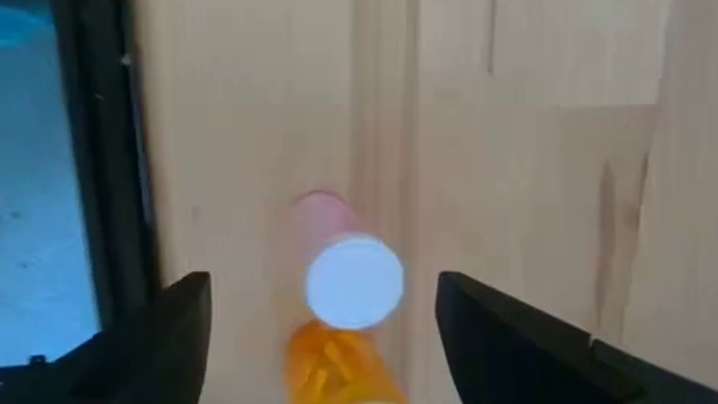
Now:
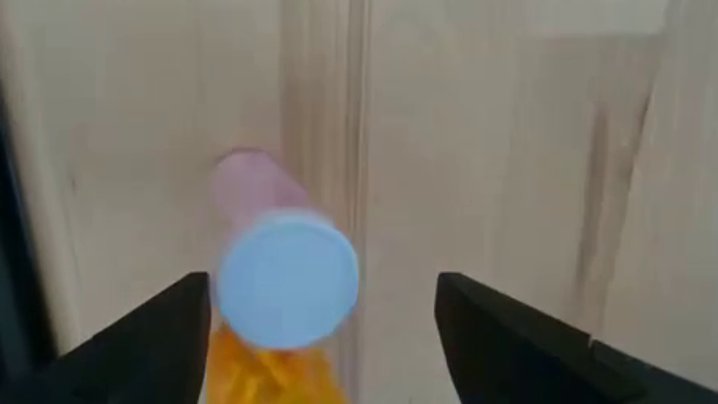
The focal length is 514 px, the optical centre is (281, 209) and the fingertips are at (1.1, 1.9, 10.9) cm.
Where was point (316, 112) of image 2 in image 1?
[376, 163]
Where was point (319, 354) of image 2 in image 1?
[370, 336]
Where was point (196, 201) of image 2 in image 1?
[282, 229]
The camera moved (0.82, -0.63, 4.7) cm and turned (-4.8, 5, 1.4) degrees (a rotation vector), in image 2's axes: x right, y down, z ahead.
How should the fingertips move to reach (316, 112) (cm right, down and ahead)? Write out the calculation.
Match in image 1: (376, 163)
Lens distortion: small
Corrected for the turn = (376, 163) rotated by (4.8, -5, -1.4) degrees = (329, 118)
Shift in x = 329 - 316 = 13 px
Pixels from centre = 329 - 281 = 48 px
Depth = (focal length × move right - pixels from centre × move ahead) / shift = (514 × 0.82 - 48 × 4.7) / 13 = (421.48 - 225.6) / 13 = 195.88 / 13 = 15.1 cm
Right of the camera = (x - centre x) × depth / focal length = (316 - 281) × 15.1 / 514 = 1.0 cm
Down from the camera = (y - centre y) × depth / focal length = (112 - 209) × 15.1 / 514 = -2.8 cm
Offset = (right, down, depth) - fingertips = (1.0, -2.8, 15.1) - (1.1, 1.9, 10.9) = (-0.1, -4.7, 4.2) cm
Between the fingers? no
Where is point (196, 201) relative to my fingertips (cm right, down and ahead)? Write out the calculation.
Match in image 1: (282, 229)
Lens distortion: small
Corrected for the turn = (282, 229) rotated by (4.8, -5, -1.4) degrees = (237, 186)
Shift in x = 237 - 196 = 41 px
Pixels from centre = 237 - 281 = -44 px
Depth = (focal length × move right - pixels from centre × move ahead) / shift = (514 × 0.82 - (-44) × 4.7) / 41 = (421.48 - (-206.8)) / 41 = 628.28 / 41 = 15.3 cm
Right of the camera = (x - centre x) × depth / focal length = (196 - 281) × 15.3 / 514 = -2.5 cm
Down from the camera = (y - centre y) × depth / focal length = (201 - 209) × 15.3 / 514 = -0.2 cm
Offset = (right, down, depth) - fingertips = (-2.5, -0.2, 15.3) - (1.1, 1.9, 10.9) = (-3.6, -2.1, 4.4) cm
Between the fingers? no
